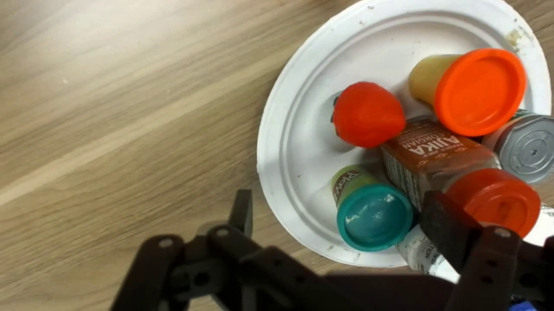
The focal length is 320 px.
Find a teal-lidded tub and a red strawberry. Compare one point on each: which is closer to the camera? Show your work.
Teal-lidded tub: pixel (374, 218), depth ~ 20.9 cm
Red strawberry: pixel (367, 114), depth ~ 18.2 cm
Depths: 18.2 < 20.9
Closer to the camera: red strawberry
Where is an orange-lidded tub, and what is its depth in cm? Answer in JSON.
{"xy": [475, 90], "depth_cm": 18.7}
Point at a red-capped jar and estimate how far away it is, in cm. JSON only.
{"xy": [437, 150], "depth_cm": 18.7}
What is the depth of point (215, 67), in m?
0.221
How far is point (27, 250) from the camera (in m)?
0.266
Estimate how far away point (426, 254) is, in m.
0.191
